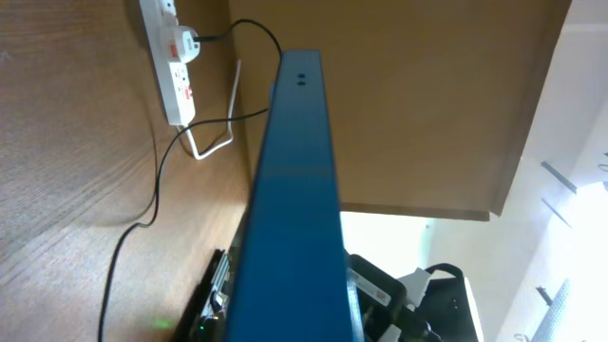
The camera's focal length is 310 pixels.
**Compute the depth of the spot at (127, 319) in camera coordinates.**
41.2 cm.

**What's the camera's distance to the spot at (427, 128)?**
87.3 cm.

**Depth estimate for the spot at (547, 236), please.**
263.5 cm.

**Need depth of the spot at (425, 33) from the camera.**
76.3 cm.

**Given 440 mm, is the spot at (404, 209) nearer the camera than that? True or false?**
False.

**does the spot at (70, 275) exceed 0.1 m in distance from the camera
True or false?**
True.

